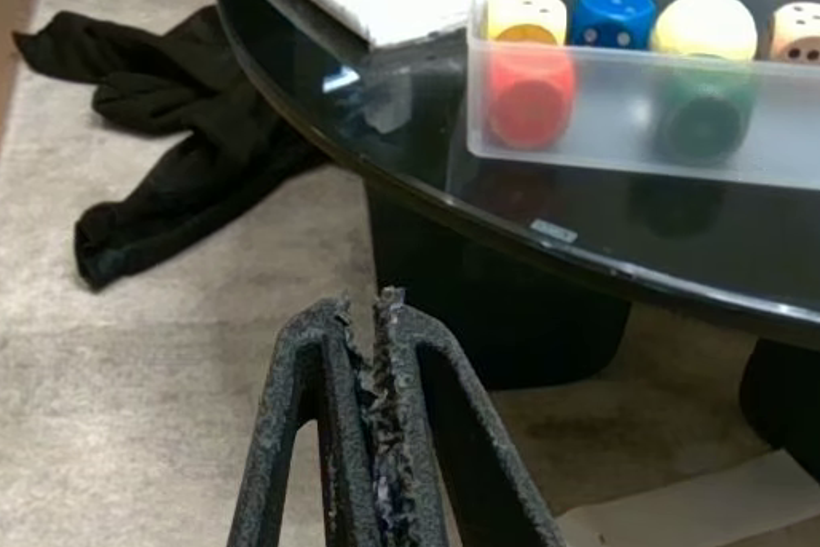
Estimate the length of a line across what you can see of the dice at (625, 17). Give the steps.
Real size ~ 5.0 cm
Edges: (572, 15), (655, 19)
Size in pixels = sqrt((655 - 572)**2 + (19 - 15)**2) = 83 px
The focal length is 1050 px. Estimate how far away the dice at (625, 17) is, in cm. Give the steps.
Distance from the camera = focal length * real size / size in pixels = 1050 * 5.0 / 83 = 63.3 cm
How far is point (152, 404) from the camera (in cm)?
105.3
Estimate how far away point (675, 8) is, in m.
0.648
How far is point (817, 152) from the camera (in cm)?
57.8
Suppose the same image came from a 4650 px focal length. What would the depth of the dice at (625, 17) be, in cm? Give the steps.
Distance from the camera = focal length * real size / size in pixels = 4650 * 5.0 / 83 = 280.1 cm
